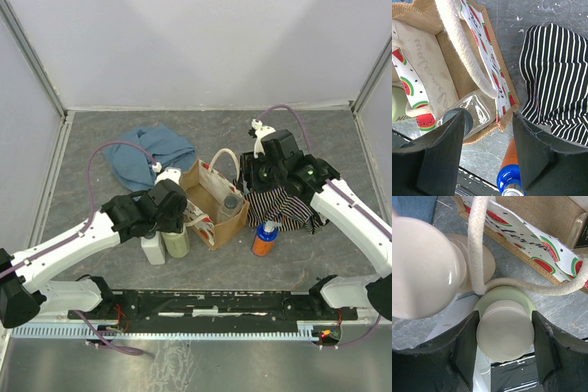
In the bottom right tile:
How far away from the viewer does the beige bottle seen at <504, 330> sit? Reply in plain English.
The distance from the camera to the beige bottle seen at <504, 330> is 4.9 inches.

